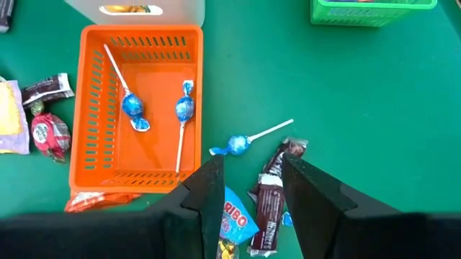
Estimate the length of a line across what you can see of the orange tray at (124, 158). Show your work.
Real size ≈ 15.1 cm
Edges: (134, 191), (138, 26)
Size in the image = sqrt((138 - 134)^2 + (191 - 26)^2) = 165 px
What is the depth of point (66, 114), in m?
0.264
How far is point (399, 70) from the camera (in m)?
0.271
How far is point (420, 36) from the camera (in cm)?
27.6
